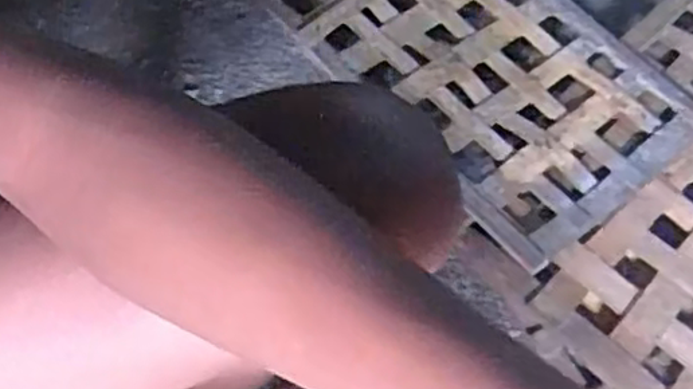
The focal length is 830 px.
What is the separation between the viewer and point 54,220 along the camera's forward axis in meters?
0.303

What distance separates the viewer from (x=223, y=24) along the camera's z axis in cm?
103.1

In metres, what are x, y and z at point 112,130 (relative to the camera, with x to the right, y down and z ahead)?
(-0.082, -0.022, 0.282)

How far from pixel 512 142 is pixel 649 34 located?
0.851 feet

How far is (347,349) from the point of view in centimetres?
26.9

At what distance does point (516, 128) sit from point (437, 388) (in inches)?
28.65

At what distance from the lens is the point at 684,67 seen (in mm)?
1040

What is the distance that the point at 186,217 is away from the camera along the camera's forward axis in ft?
0.909

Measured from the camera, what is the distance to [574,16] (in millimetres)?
1037

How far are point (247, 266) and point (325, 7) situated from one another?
777mm

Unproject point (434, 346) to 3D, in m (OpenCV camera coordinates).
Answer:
(0.025, 0.045, 0.259)

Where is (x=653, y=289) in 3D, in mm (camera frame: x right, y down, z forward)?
(302, 91, 892)

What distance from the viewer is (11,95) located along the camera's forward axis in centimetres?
27.4

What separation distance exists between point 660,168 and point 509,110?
169 mm

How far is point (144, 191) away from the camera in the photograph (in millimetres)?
281

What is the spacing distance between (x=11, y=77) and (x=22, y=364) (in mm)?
128

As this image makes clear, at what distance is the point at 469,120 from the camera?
3.127 feet
